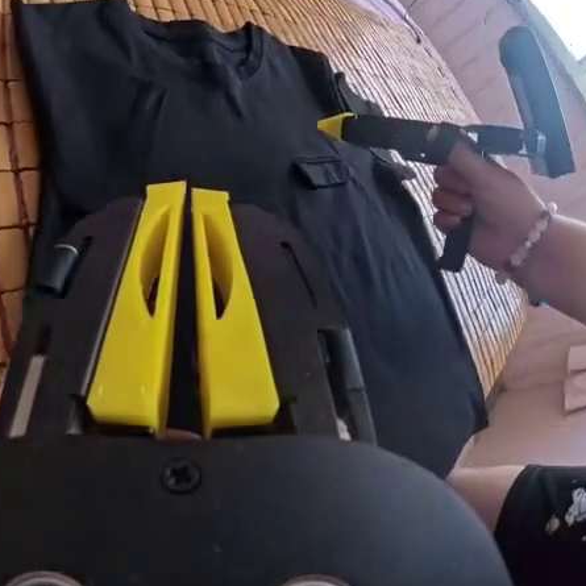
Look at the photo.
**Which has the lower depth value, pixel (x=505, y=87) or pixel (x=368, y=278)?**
Pixel (x=368, y=278).

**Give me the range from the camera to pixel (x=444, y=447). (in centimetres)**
About 50.4 cm.

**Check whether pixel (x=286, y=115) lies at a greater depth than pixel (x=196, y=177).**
Yes.

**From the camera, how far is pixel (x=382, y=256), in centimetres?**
About 50.4 cm.

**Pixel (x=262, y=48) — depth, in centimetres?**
About 46.3 cm.

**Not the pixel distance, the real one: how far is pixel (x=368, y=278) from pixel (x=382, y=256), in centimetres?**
About 5.3 cm.

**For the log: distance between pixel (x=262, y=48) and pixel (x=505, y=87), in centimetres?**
About 193.2 cm.

